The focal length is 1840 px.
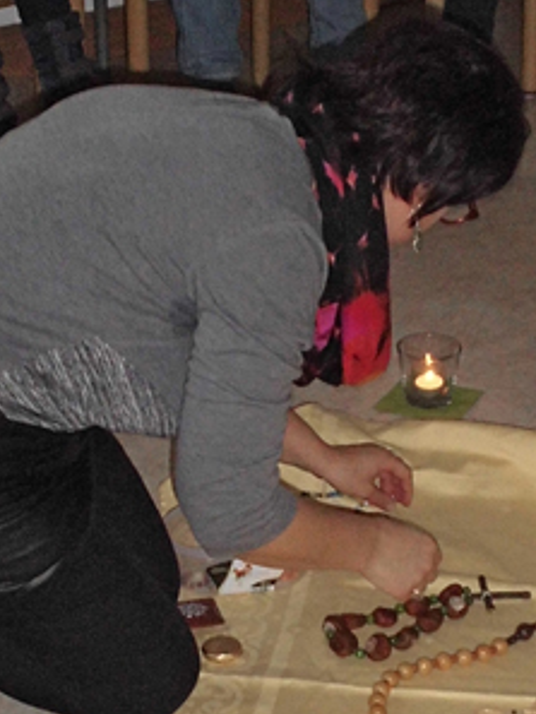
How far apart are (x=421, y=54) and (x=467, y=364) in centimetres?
112

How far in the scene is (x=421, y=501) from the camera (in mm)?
2314

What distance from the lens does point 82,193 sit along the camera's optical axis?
5.58 feet

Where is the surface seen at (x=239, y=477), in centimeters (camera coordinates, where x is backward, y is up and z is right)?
(-174, -11, -3)

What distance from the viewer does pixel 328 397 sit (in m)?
2.68

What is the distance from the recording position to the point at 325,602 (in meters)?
2.12

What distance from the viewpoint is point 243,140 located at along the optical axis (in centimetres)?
167

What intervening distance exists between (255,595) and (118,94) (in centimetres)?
67

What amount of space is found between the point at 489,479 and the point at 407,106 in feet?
2.46

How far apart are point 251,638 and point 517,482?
452mm

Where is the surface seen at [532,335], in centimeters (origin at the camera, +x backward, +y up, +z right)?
(-287, 3, 41)

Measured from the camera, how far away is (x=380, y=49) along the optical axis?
173 cm

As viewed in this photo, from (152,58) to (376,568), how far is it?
2.55m

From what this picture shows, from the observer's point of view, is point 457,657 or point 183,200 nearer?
point 183,200

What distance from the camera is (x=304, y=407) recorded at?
2520 mm

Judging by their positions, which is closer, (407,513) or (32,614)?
(32,614)

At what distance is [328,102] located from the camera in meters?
1.73

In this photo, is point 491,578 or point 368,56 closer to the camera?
point 368,56

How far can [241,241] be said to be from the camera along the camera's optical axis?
1654mm

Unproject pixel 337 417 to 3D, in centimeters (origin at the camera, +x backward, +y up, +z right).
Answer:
(-248, -8, 9)

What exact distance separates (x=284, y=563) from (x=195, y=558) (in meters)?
0.32
